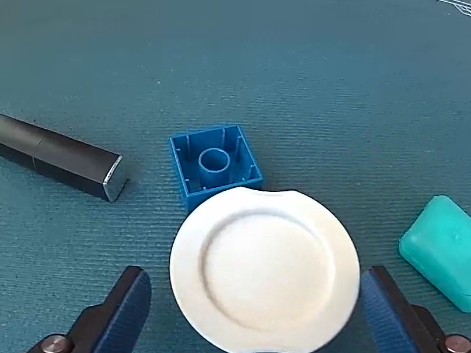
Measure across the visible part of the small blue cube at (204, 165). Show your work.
True size ≈ 3.1 cm
Edge pixels: (178, 175), (250, 150)
Apparent size = sqrt((250 - 178)^2 + (175 - 150)^2) = 76 px
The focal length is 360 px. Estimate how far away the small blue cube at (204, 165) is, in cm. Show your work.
Distance = focal length * true size / apparent size = 360 * 3.1 / 76 = 14.7 cm
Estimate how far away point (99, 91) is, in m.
0.194
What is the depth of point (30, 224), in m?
0.137
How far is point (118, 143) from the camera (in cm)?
17.2
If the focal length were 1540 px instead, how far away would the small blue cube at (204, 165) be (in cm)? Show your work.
Distance = focal length * true size / apparent size = 1540 * 3.1 / 76 = 62.8 cm
